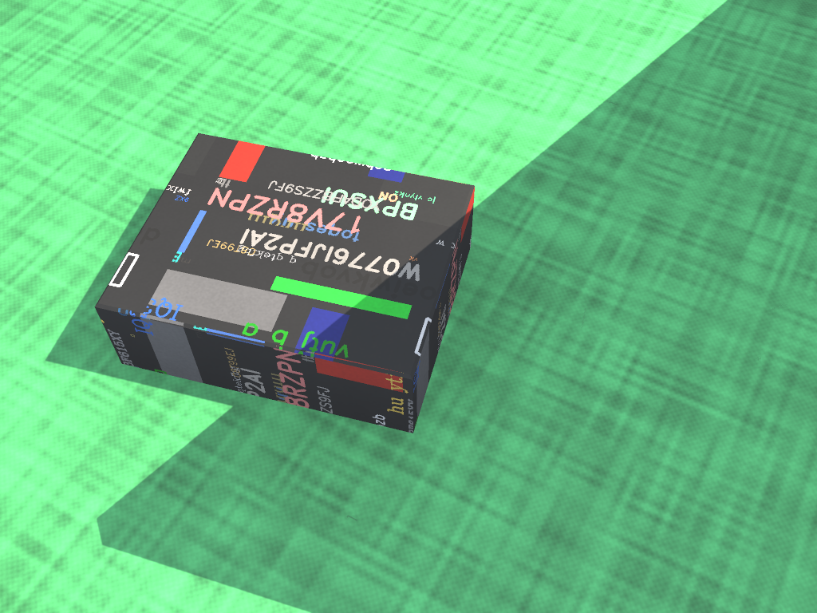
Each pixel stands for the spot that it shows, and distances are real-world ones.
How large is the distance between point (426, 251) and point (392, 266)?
0.01m

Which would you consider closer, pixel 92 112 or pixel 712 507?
pixel 712 507

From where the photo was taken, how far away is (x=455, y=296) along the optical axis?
0.868 ft

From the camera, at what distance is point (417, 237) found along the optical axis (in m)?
0.24

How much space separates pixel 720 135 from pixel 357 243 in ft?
0.46

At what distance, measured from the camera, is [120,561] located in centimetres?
21.8

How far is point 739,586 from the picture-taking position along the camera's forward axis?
8.39 inches

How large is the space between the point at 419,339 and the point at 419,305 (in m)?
0.01

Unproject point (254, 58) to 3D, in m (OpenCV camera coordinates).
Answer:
(-0.056, -0.089, 0.330)

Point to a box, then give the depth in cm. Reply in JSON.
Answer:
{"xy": [294, 279], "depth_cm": 23.4}

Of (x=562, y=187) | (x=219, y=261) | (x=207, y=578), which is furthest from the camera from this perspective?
(x=562, y=187)

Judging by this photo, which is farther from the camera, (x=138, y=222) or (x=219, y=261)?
(x=138, y=222)

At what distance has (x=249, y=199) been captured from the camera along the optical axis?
0.25m

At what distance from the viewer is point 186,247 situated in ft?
0.79

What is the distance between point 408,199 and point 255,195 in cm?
4.2

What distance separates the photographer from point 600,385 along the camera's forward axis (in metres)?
0.25

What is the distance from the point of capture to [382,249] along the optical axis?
0.24m

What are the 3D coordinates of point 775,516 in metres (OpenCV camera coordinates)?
(0.090, 0.051, 0.223)
